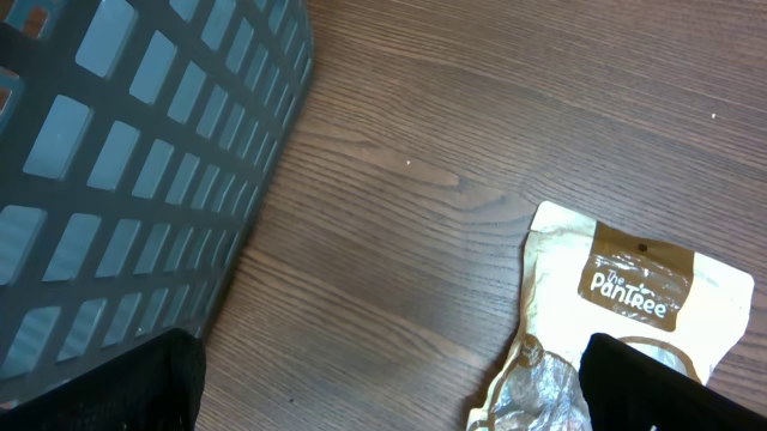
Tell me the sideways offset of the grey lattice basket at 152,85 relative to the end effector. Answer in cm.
Left by 8.9 cm

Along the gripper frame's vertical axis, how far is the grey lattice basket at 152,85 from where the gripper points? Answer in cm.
Up by 5.2 cm

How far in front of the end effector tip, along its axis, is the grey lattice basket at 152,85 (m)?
0.086 m

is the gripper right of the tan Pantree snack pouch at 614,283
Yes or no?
No

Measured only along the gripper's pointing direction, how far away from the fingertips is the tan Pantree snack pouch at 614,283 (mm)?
156 mm

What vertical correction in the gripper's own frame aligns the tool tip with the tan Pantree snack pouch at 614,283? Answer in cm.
Down by 9.1 cm

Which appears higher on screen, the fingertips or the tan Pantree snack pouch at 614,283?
The tan Pantree snack pouch at 614,283

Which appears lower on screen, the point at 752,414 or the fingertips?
The point at 752,414

